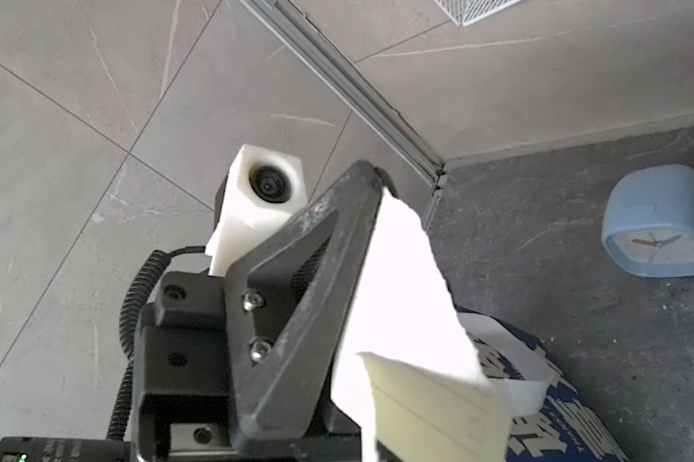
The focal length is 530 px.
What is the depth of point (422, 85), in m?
0.818
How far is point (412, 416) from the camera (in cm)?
12.8
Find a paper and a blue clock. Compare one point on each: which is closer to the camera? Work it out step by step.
Paper: pixel (401, 319), depth ≈ 13.6 cm
Blue clock: pixel (660, 231), depth ≈ 49.2 cm
Depths: 13.6 < 49.2
Closer to the camera: paper
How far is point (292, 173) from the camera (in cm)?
24.4
